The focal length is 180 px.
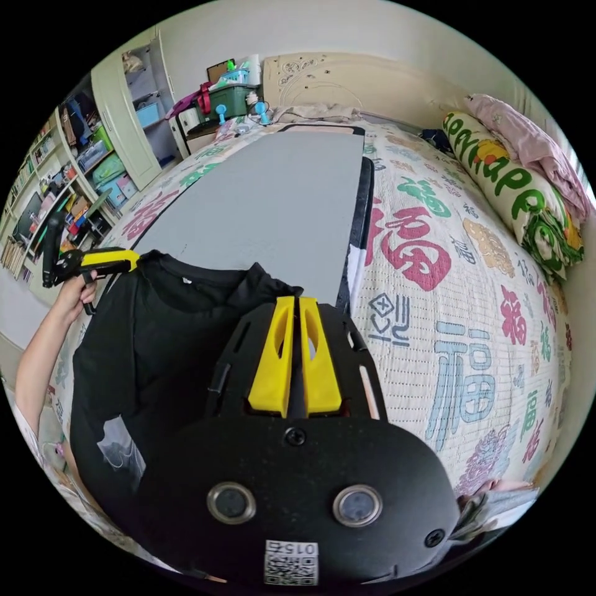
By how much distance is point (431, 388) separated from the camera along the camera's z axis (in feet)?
0.83

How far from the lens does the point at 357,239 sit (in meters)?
0.39

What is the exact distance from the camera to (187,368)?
270 mm

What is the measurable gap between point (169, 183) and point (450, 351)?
1488mm

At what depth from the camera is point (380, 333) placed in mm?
307

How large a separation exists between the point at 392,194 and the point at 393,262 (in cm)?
34.0

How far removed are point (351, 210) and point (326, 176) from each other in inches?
9.02

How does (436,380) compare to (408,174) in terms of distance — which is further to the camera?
(408,174)

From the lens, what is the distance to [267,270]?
1.182ft

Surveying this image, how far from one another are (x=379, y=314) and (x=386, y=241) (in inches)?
8.10

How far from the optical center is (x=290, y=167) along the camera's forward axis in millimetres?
582

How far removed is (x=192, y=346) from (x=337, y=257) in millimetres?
339

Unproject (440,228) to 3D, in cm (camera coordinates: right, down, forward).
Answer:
(46.0, -23.9, 43.0)

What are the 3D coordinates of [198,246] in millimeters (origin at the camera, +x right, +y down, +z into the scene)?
(-269, -150, 417)

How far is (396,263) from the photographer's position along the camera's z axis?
1.219 feet

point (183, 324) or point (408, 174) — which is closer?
point (183, 324)

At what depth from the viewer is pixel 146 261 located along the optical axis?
1.191ft

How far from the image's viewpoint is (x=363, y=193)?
0.48 metres

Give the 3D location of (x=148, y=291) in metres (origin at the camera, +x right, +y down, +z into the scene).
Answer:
(-0.377, -0.028, 0.346)

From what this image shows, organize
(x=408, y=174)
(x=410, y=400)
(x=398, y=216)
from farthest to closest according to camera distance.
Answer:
1. (x=408, y=174)
2. (x=398, y=216)
3. (x=410, y=400)

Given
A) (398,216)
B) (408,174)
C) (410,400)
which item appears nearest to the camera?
(410,400)

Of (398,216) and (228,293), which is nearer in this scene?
(228,293)

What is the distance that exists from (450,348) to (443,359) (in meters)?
0.03
